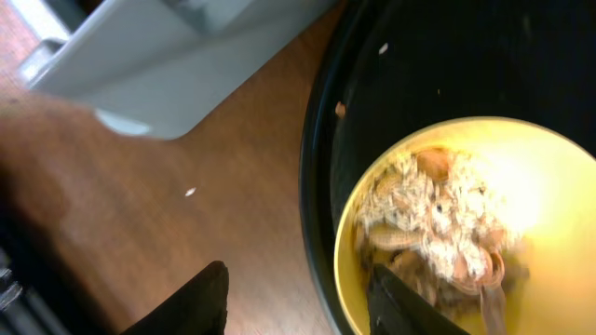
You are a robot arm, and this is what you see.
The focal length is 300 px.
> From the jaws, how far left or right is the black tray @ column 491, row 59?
10.7 centimeters right.
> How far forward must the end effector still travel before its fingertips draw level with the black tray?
10.3 centimeters.
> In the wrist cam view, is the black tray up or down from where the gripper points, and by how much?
5.7 centimeters up.
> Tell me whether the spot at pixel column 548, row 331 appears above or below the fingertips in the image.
Below.
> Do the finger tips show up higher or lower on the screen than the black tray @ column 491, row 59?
Lower.
